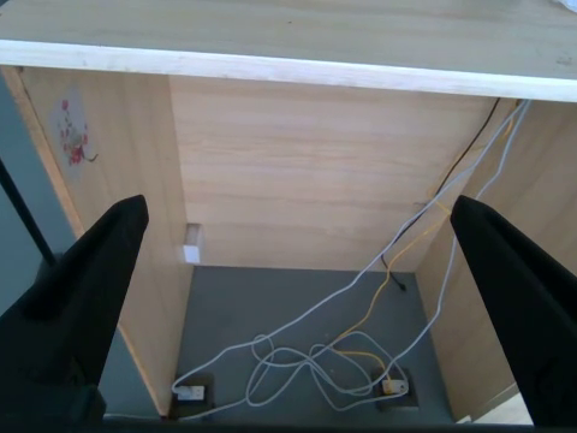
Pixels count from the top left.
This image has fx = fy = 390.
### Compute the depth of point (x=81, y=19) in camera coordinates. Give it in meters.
0.312 m

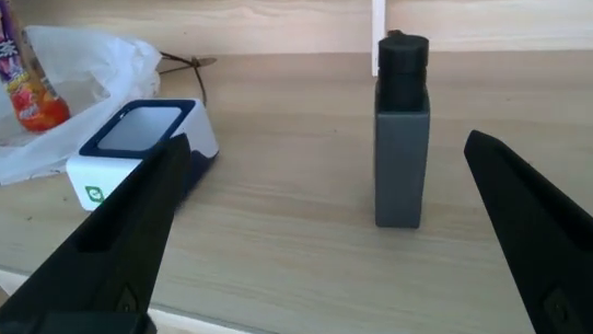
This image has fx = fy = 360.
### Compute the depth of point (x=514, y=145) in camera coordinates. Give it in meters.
0.350 m

